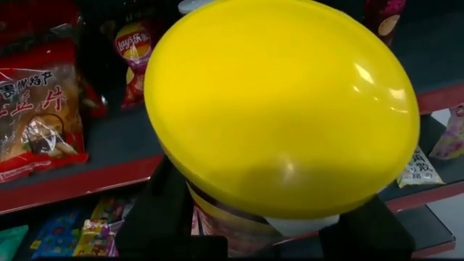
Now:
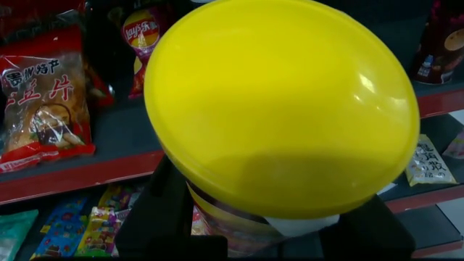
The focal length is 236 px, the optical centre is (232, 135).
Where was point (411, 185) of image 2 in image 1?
[400, 186]
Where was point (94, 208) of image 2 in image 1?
[87, 221]
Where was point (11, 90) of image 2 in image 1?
[4, 102]
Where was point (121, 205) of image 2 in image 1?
[114, 217]
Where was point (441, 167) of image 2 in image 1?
[428, 168]
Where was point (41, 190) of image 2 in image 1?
[33, 200]
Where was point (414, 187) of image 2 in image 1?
[403, 188]
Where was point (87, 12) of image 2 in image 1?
[80, 26]
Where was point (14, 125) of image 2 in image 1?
[6, 136]
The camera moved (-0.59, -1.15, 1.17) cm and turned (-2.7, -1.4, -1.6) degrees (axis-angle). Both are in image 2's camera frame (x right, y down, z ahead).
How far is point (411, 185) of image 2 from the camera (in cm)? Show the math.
In image 1: (400, 186)
Lens distortion: small
Without the rotation = (400, 186) rotated by (2.7, 1.4, 1.6) degrees = (406, 180)
Parallax in x = 406 − 411 = -5 px, too small to triangulate
Estimated depth ≈ 71.8 cm
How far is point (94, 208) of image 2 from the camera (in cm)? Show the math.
In image 1: (87, 221)
Lens distortion: small
Without the rotation = (87, 221) rotated by (2.7, 1.4, 1.6) degrees = (95, 204)
Parallax in y = 204 − 208 = -4 px, too small to triangulate
Estimated depth ≈ 79.1 cm
